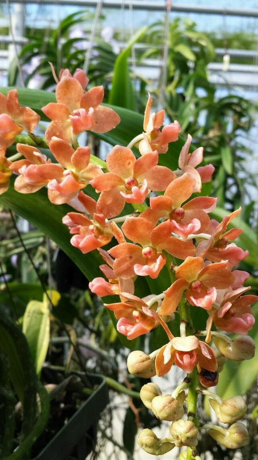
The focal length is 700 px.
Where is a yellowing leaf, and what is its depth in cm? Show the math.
Pixel: (37, 331)
Endpoints: (36, 300), (38, 374)
Span in the image = √((38 - 36)² + (374 - 300)²) = 74 px
True span ≈ 4.6 cm
Distance = focal length × true span / span in the image = 700 × 4.6 / 74 = 43.5 cm
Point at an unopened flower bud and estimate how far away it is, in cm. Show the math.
Pixel: (236, 347)
Endpoints: (215, 345), (254, 350)
Span in the image = √((254 - 215)² + (350 - 345)²) = 39 px
True span ≈ 1.6 cm
Distance = focal length × true span / span in the image = 700 × 1.6 / 39 = 28.7 cm
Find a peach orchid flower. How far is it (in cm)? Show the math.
Pixel: (147, 248)
Endpoints: (112, 256), (190, 241)
Span in the image = √((190 - 112)² + (256 - 241)²) = 79 px
True span ≈ 3.1 cm
Distance = focal length × true span / span in the image = 700 × 3.1 / 79 = 27.5 cm
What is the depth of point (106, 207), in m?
0.283
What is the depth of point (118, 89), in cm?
47.3
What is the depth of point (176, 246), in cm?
27.7
